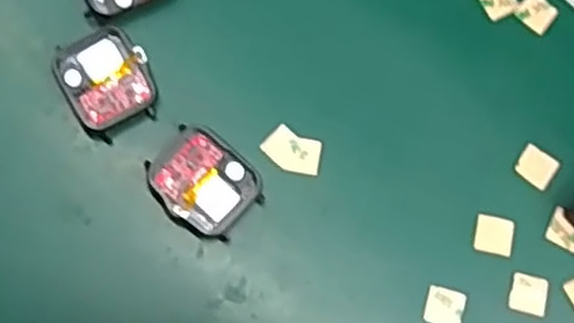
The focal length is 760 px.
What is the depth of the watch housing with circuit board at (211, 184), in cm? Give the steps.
Edges: (163, 148), (240, 220)
Actual size ~ 4.6 cm
Apparent size = sqrt((240 - 163)**2 + (220 - 148)**2) = 105 px
Distance from the camera = focal length * actual size / apparent size = 760 * 4.6 / 105 = 33.3 cm
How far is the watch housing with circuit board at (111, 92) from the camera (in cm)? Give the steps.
Edges: (83, 38), (131, 123)
Actual size ~ 4.4 cm
Apparent size = sqrt((131 - 83)**2 + (123 - 38)**2) = 98 px
Distance from the camera = focal length * actual size / apparent size = 760 * 4.4 / 98 = 34.1 cm
